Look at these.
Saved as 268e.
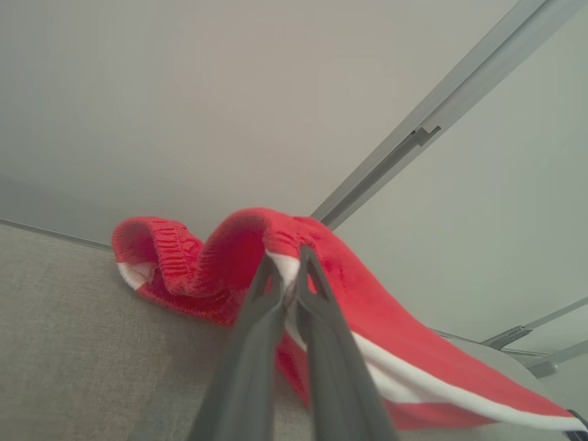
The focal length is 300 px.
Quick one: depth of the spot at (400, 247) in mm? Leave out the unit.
619

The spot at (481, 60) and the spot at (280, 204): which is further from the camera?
spot at (280, 204)

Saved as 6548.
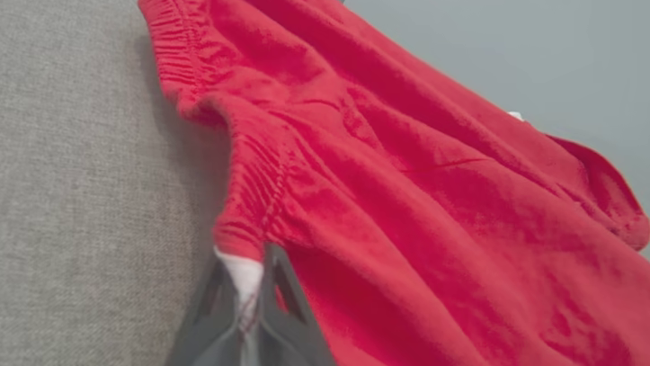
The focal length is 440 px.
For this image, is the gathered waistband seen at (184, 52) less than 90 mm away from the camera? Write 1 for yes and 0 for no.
0

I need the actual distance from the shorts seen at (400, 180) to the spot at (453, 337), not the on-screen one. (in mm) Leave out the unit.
63

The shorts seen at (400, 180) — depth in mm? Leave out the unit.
172

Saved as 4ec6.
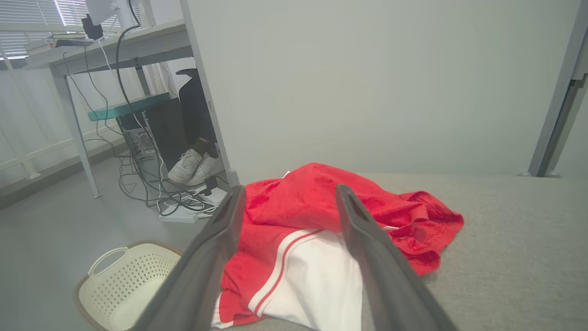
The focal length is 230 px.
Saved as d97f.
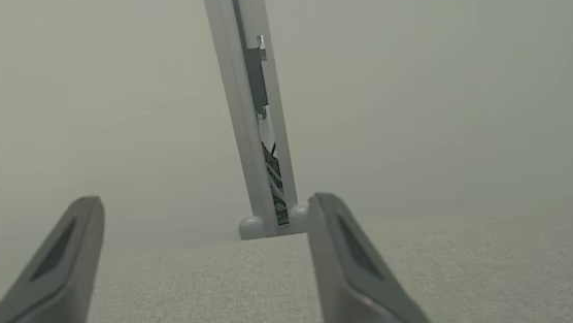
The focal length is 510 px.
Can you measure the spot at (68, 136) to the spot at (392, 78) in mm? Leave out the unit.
445

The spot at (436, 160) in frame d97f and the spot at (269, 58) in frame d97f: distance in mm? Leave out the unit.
267

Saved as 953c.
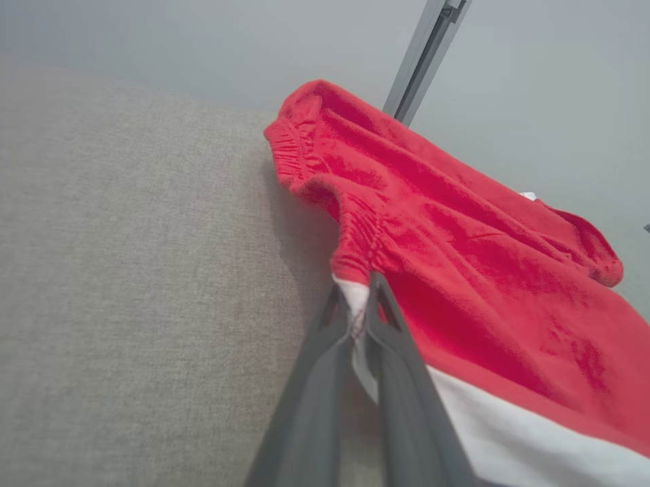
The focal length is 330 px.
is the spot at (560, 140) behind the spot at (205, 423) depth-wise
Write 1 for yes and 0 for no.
1

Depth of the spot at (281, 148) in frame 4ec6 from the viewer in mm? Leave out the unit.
776

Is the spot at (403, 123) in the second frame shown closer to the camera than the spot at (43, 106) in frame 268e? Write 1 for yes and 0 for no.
1

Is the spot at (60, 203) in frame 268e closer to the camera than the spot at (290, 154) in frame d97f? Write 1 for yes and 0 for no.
1

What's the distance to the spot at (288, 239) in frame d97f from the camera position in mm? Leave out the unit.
476

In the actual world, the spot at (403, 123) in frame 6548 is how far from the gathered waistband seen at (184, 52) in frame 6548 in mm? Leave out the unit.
97

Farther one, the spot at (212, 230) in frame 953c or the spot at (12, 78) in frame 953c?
spot at (12, 78) in frame 953c

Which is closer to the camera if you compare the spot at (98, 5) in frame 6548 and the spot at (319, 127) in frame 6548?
spot at (319, 127) in frame 6548

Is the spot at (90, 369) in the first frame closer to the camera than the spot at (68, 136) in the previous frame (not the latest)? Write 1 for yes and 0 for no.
1

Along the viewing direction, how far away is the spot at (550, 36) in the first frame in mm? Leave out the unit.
348

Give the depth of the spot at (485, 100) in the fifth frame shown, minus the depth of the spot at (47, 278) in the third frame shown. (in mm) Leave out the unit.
-197

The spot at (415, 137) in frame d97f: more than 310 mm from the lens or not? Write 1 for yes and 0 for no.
1

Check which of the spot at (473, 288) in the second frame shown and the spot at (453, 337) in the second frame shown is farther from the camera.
spot at (473, 288) in the second frame shown

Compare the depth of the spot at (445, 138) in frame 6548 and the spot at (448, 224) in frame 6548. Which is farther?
spot at (445, 138) in frame 6548

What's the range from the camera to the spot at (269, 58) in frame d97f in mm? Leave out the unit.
669

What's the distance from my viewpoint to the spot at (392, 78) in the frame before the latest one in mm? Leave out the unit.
686

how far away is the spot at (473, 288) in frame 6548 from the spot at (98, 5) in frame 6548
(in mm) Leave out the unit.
202

